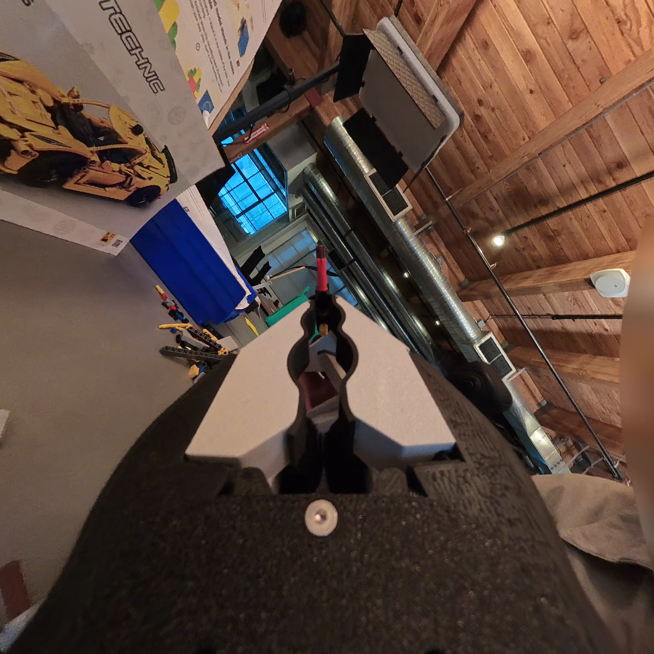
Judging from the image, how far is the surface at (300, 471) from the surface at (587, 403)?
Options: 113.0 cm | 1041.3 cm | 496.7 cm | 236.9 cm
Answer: 496.7 cm
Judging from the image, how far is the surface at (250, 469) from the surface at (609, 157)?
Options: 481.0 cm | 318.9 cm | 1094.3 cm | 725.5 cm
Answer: 318.9 cm
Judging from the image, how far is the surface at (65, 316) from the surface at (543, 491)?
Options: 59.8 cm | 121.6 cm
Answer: 59.8 cm
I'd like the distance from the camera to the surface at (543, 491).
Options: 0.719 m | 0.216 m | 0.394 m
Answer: 0.394 m
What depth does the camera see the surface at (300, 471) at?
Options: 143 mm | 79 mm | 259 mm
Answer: 143 mm
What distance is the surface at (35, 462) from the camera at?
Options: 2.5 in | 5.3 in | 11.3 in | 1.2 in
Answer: 5.3 in
